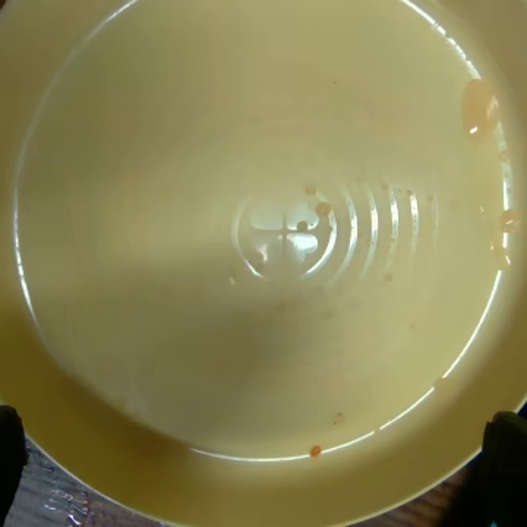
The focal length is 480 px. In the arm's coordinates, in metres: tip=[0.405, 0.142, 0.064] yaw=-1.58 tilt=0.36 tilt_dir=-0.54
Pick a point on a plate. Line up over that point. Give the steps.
Plate: at (267, 236)
Going straight down, the gripper lands at: (214, 335)
Gap right in the image: about 0.018 m
Gap up in the image: about 0.033 m
Image right, in the arm's axes = (cos(yaw), sin(yaw)) = (cos(-1.58), sin(-1.58)) = (-0.009, -1.000)
Image up, in the arm's axes = (-sin(yaw), cos(yaw)) = (1.000, -0.009)
Move = gap right * image right + gap up * image up = 0.018 * (-0.009, -1.000) + 0.033 * (1.000, -0.009) = (0.033, -0.018) m
Target = tip + move = (0.405, 0.142) + (0.033, -0.018) = (0.438, 0.124) m
Length of the move = sqrt(0.033^2 + (-0.018)^2) = 0.038 m
Lined up to begin with (within 0.02 m)? 0.038 >= 0.02, so no
